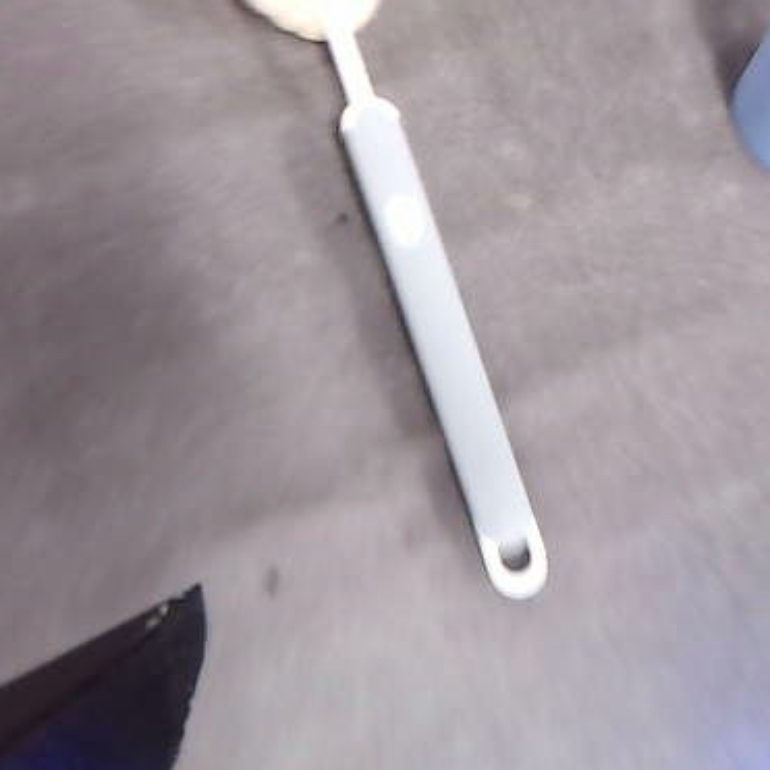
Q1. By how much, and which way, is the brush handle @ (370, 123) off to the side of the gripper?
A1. 5.1 cm left

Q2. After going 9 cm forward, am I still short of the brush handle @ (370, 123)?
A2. yes

